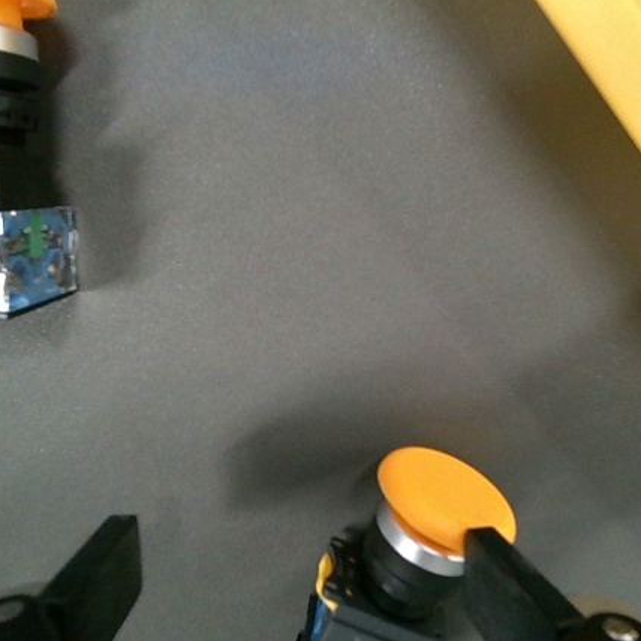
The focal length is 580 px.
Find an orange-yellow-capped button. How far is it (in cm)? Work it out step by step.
Position in the image: (439, 497)
Endpoints: (379, 470), (514, 538)
Span in the image = sqrt((514 - 379)^2 + (538 - 470)^2) = 151 px
Real span: about 4.0 cm
Distance from the camera = focal length * real span / span in the image = 580 * 4.0 / 151 = 15.4 cm
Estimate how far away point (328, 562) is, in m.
0.168
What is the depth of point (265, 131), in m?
0.153
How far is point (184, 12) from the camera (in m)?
0.147
